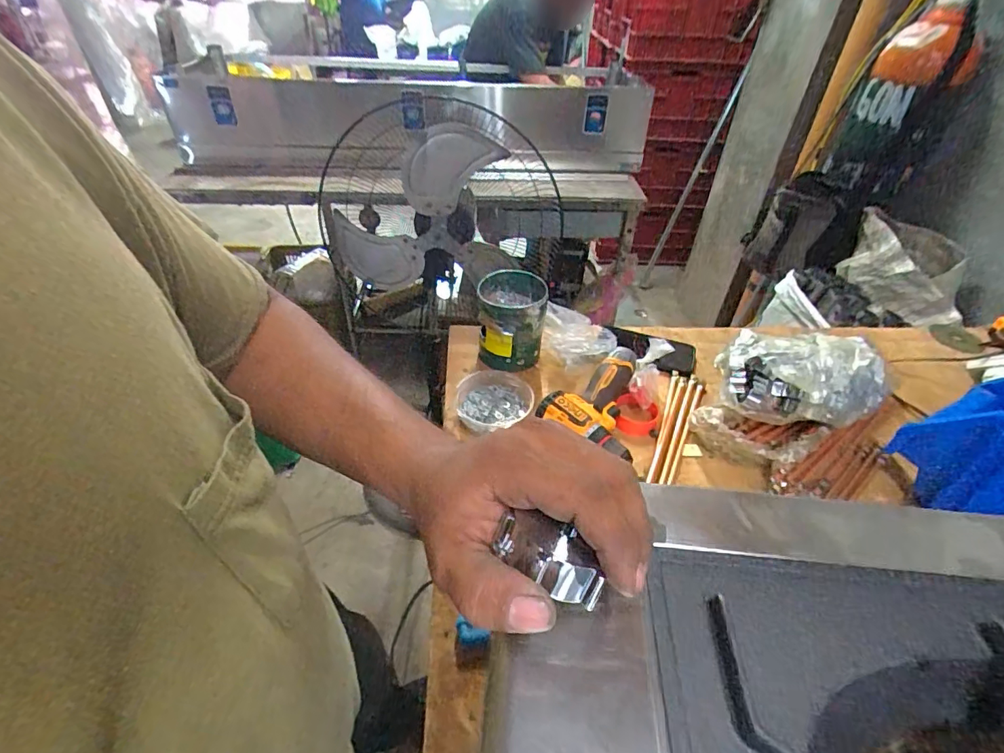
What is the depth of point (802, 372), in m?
0.633
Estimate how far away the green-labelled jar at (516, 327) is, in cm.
80.5
